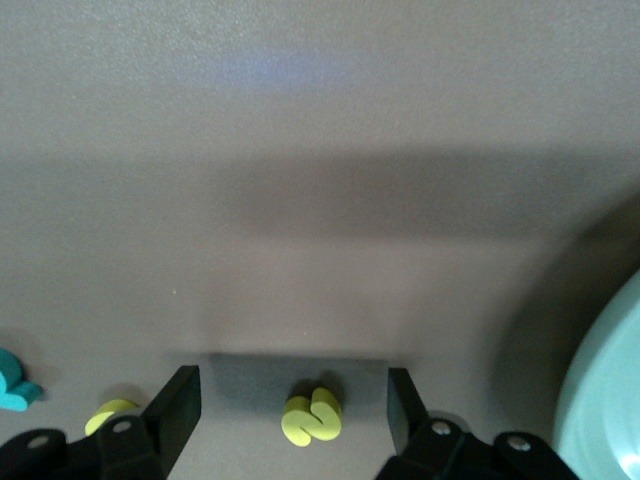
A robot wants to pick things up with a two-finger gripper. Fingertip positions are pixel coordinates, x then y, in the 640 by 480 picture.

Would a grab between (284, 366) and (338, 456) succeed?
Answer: Yes

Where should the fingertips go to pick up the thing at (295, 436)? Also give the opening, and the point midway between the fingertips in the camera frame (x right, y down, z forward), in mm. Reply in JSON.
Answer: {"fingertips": [[290, 375], [332, 448]], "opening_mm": 42, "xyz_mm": [-4, 73, 163]}

